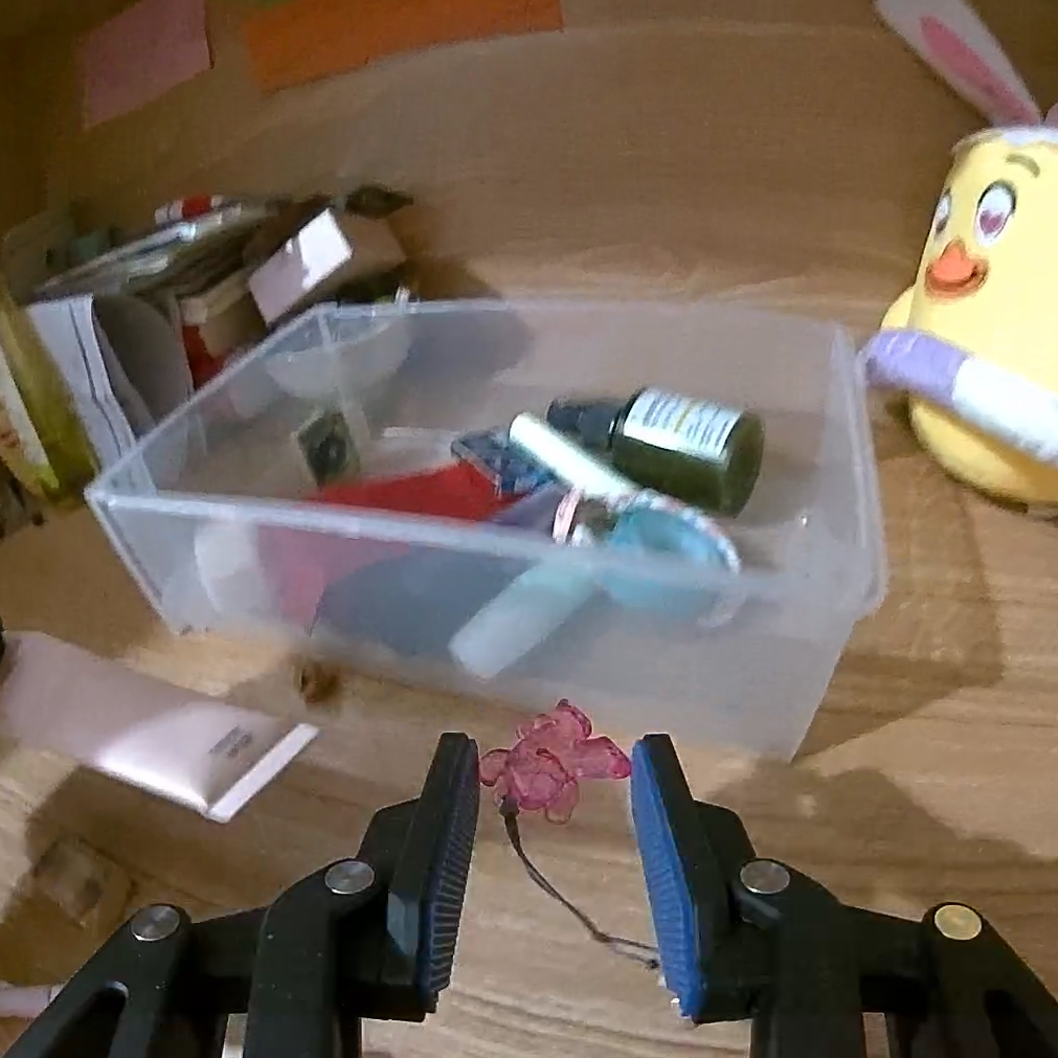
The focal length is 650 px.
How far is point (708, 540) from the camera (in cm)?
21.6
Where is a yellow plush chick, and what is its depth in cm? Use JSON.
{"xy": [1051, 263], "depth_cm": 16.1}
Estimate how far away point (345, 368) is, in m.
0.32
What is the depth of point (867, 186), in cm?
27.0
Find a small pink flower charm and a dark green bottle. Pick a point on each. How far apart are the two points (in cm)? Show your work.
Small pink flower charm: pixel (534, 778), depth ≈ 12.7 cm
Dark green bottle: pixel (696, 451), depth ≈ 23.4 cm
Offset in the image plane ≈ 10.8 cm
Depth offset = 23.4 - 12.7 = 10.7 cm
Straight-line distance = sqrt(offset in the image plane^2 + depth offset^2) = sqrt(10.8^2 + 10.7^2) = 15.2 cm
